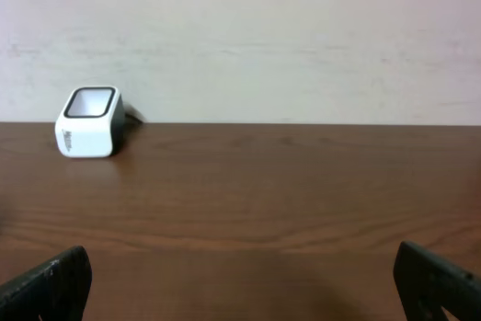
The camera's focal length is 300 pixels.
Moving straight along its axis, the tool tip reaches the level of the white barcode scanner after 369 mm.
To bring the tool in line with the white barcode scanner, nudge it left.
